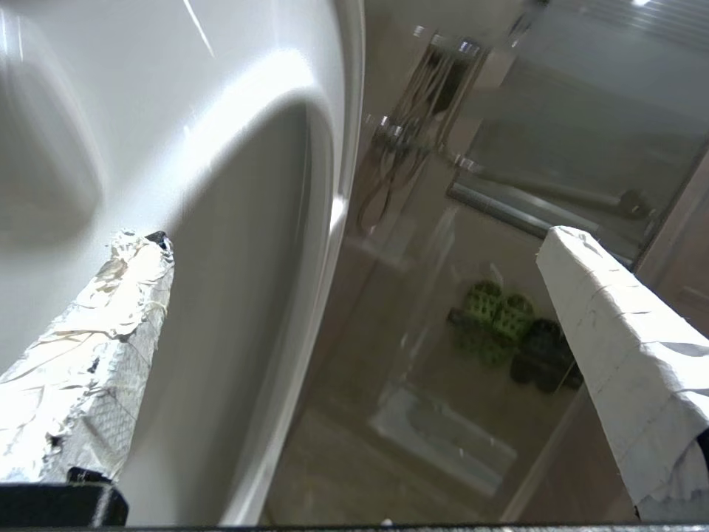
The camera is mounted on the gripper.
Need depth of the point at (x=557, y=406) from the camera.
150.1 cm
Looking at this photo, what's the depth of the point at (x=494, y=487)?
153.2 cm
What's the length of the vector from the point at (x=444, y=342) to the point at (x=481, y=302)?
17.2 cm
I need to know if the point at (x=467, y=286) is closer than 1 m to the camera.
No
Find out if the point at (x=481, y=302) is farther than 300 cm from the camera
No
